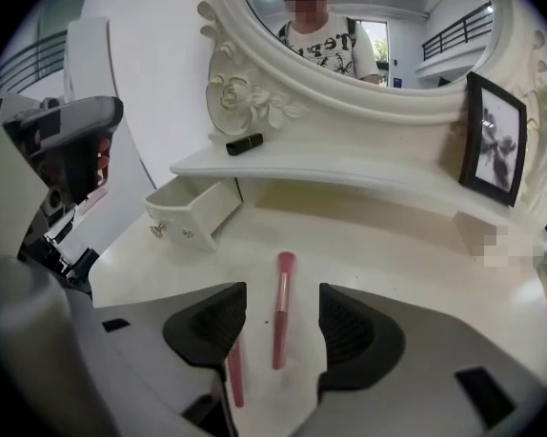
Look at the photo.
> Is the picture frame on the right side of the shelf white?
No, the picture frame on the right side of the shelf is black.
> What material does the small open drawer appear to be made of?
The small open drawer appears to be made of white-painted wood.
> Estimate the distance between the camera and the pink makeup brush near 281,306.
About 133mm.
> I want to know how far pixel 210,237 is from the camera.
About 188mm.
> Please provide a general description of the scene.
The scene shows a white vanity table with an ornately carved mirror, viewed from between the dark-tipped jaws of a gripper. Slender pink items lie on the tabletop, a small drawer stands open on the left, and a framed picture rests on the right. The mirror reflects a person in a patterned white shirt and part of a bright interior.
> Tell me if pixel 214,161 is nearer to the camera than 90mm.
Nope.
